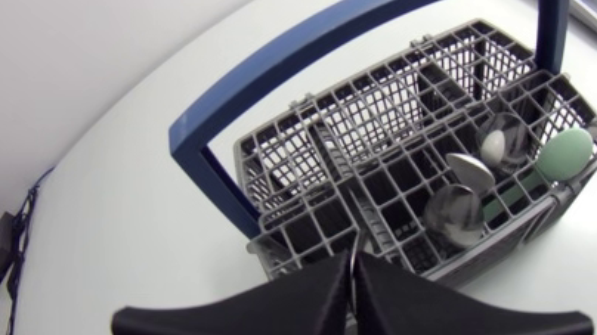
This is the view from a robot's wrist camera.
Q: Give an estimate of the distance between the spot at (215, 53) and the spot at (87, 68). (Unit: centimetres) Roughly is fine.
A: approx. 32 cm
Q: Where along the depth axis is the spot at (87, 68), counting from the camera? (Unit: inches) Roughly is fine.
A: approx. 25 in
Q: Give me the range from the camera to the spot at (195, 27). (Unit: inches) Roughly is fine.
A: approx. 27 in
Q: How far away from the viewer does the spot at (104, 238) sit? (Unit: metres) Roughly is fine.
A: approx. 0.50 m
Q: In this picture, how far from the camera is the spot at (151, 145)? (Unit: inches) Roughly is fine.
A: approx. 22 in
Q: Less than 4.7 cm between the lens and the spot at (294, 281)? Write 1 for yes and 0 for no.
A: 0
